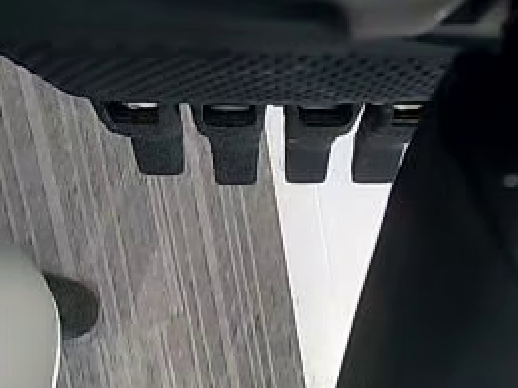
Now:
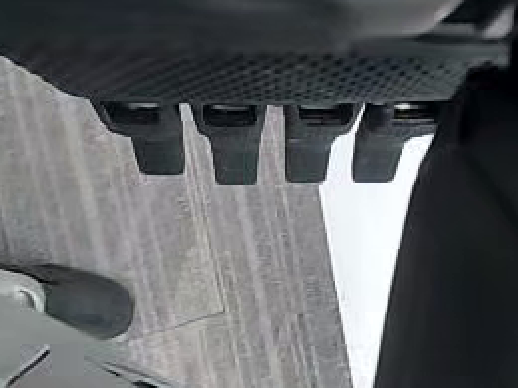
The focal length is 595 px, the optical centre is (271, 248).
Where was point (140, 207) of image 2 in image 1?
[105, 213]
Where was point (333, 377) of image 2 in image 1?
[287, 375]
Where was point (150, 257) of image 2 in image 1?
[114, 260]
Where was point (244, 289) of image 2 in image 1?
[203, 292]
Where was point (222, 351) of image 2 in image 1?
[182, 351]
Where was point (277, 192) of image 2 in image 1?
[237, 200]
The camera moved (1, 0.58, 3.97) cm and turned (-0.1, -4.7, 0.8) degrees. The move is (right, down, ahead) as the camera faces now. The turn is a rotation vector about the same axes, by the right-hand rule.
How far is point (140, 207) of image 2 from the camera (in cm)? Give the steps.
Match in image 1: (105, 213)
Lens distortion: small
Corrected for the turn = (105, 213) rotated by (0.1, 4.7, -0.8) degrees = (156, 215)
Disparity in x = 156 − 140 = 16 px
Pixels from centre = 156 − 271 = -115 px
Depth = (focal length × move right − pixels from centre × move ahead) ÷ disparity = (595 × 1 − (-115) × 3.97) ÷ 16 = (595 − (-456.55)) ÷ 16 = 1051.55 ÷ 16 = 65.7 cm
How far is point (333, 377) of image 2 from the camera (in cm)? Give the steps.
Match in image 1: (287, 375)
Lens distortion: small
Corrected for the turn = (287, 375) rotated by (0.1, 4.7, -0.8) degrees = (338, 374)
Disparity in x = 338 − 333 = 5 px, too small to triangulate
Depth by eye ≈ 78.8 cm
